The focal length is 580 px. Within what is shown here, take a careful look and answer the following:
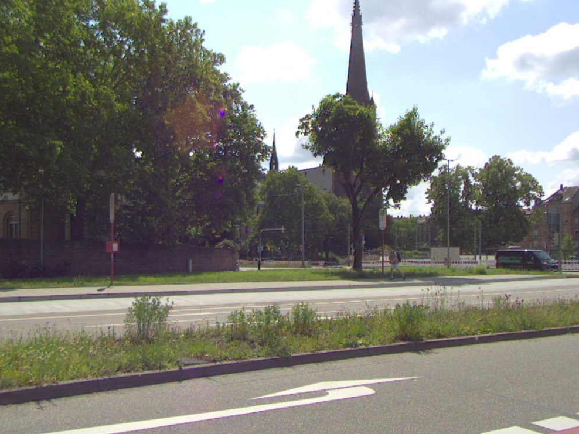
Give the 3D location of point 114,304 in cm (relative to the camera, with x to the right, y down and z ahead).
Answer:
(-504, 243, 1607)

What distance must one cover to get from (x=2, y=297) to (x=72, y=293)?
2.32 m

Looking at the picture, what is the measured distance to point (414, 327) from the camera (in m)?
9.14

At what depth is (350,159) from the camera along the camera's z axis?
3647cm

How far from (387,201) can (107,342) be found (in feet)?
104

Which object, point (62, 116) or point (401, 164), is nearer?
point (62, 116)

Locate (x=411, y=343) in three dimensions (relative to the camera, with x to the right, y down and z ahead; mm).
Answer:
(1796, 1821, 8832)

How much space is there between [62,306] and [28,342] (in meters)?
9.80

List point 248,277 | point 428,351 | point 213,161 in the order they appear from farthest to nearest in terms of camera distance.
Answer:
point 213,161
point 248,277
point 428,351

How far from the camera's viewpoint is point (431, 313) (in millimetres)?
11043

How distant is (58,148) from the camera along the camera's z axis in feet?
90.0

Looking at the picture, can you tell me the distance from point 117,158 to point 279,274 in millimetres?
11709

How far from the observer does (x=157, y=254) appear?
148 feet

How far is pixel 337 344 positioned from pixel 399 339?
1221mm

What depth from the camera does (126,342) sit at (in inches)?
284

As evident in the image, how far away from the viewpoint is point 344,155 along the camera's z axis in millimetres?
36263

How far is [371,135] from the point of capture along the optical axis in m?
36.7

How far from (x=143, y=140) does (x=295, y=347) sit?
29196mm

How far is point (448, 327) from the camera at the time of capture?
395 inches

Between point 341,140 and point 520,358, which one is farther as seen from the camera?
point 341,140

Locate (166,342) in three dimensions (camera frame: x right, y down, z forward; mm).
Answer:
(-1602, 1577, 7323)

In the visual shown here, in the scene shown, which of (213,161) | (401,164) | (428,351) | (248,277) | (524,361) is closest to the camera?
(524,361)

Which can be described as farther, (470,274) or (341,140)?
(341,140)
